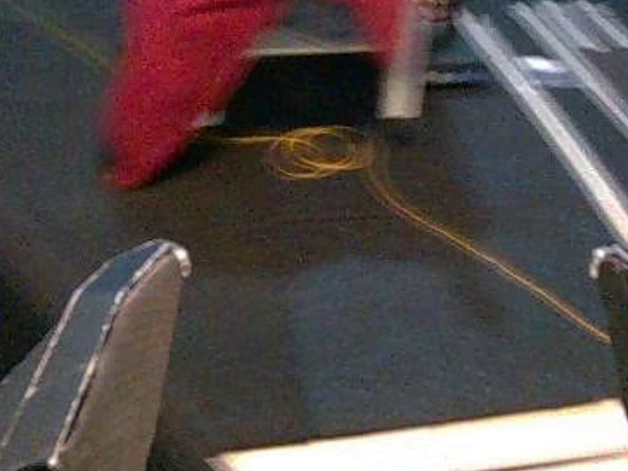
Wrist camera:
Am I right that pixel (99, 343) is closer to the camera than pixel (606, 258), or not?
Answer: Yes
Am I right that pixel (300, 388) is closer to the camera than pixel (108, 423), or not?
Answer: No
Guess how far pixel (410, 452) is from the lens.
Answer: 94.0 cm
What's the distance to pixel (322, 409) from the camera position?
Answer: 98.4 cm
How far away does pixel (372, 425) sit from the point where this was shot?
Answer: 96.8 cm
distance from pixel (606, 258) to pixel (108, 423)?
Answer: 7.7 cm
